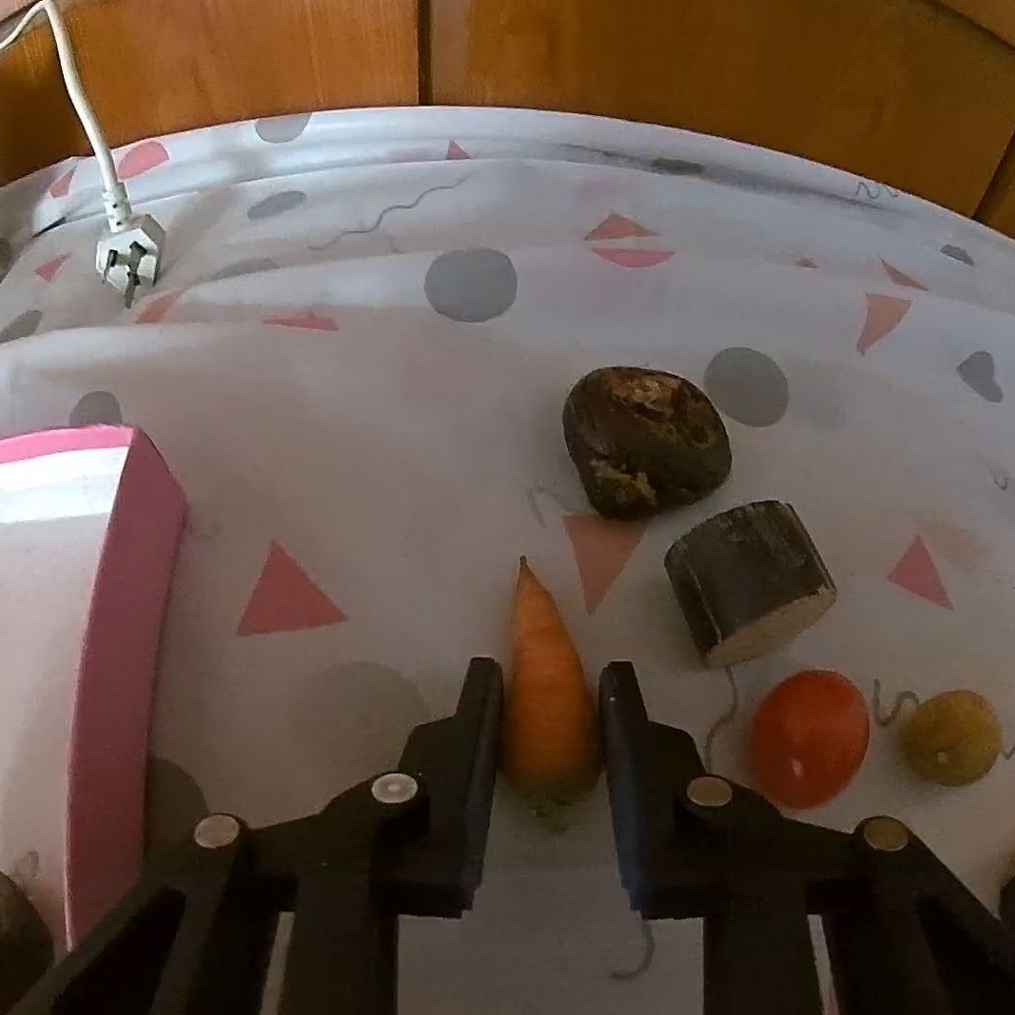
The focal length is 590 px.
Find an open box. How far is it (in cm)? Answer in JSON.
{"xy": [120, 679], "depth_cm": 9.4}
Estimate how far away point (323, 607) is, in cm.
12.8
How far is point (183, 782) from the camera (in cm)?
10.0
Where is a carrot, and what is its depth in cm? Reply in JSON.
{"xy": [548, 698], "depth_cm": 10.8}
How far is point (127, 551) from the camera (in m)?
0.103
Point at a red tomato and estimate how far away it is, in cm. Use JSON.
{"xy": [810, 751], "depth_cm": 10.4}
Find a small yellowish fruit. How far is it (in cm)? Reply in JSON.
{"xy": [949, 736], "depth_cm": 11.0}
